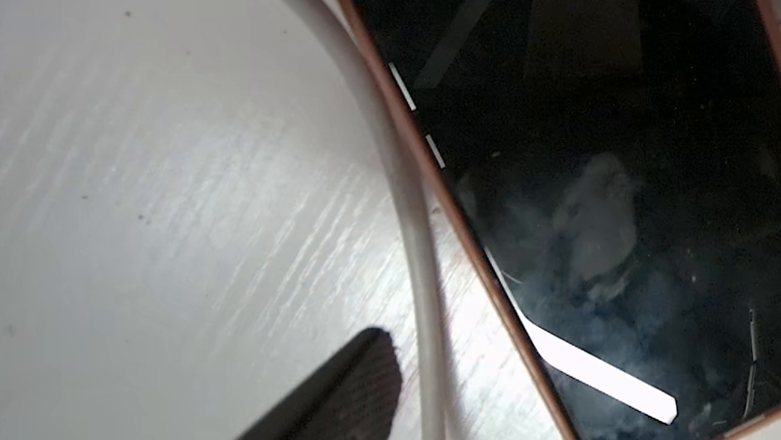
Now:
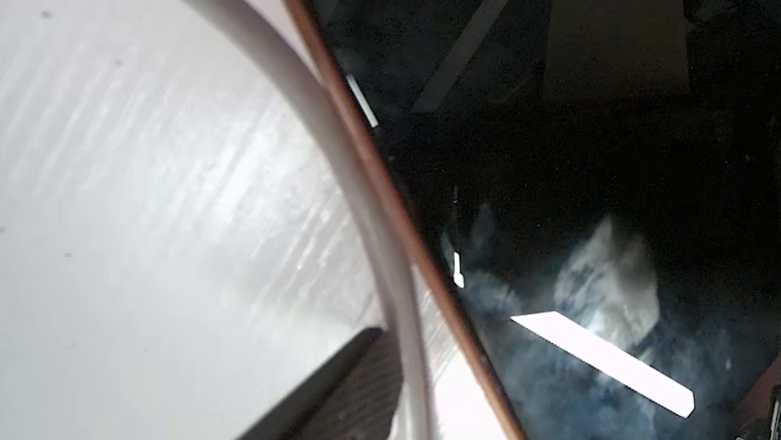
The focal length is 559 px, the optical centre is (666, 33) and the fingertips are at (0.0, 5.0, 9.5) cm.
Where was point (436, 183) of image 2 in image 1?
[452, 137]
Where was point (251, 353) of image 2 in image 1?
[296, 295]
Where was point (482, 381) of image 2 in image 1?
[495, 301]
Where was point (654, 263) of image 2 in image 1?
[631, 196]
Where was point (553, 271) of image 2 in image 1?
[551, 206]
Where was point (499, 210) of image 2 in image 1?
[504, 160]
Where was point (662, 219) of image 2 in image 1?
[636, 161]
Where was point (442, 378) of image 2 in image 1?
[458, 310]
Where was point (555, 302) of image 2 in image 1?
[554, 232]
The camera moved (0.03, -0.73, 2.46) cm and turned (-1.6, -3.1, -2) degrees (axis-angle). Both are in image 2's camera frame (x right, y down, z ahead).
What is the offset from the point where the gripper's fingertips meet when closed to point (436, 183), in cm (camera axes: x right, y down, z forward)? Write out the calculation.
Match in image 1: (452, 137)
Lens distortion: small
Corrected for the turn = (452, 137) rotated by (1.6, 3.1, 2) degrees = (484, 112)
Disparity in y = 112 - 183 = -71 px
Pixels from centre = 112 - 33 = 79 px
Depth = (focal length * move down - pixels from centre * move ahead) / disparity = (559 * (-0.73) - 79 * 2.46) / (-71) = (-408.07 - 194.34) / (-71) = -602.41 / (-71) = 8.5 cm
Right of the camera ≈ -3.5 cm
Down from the camera ≈ 2.1 cm
Offset = (right, down, depth) - fingertips = (-3.5, 2.1, 8.5) - (0.0, 5.0, 9.5) = (-3.5, -2.9, -1.0) cm
If I closed now, would that point be between the fingertips? no
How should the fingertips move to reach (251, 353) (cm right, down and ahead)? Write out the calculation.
Match in image 1: (296, 295)
Lens distortion: small
Corrected for the turn = (296, 295) rotated by (1.6, 3.1, 2) degrees = (334, 256)
Disparity in y = 256 - 353 = -97 px
Pixels from centre = 256 - 33 = 223 px
Depth = (focal length * move down - pixels from centre * move ahead) / disparity = (559 * (-0.73) - 223 * 2.46) / (-97) = (-408.07 - 548.58) / (-97) = -956.65 / (-97) = 9.9 cm
Right of the camera ≈ -7.3 cm
Down from the camera ≈ 5.3 cm
Offset = (right, down, depth) - fingertips = (-7.3, 5.3, 9.9) - (0.0, 5.0, 9.5) = (-7.3, 0.3, 0.4) cm
If I closed now, would that point be between the fingertips? no
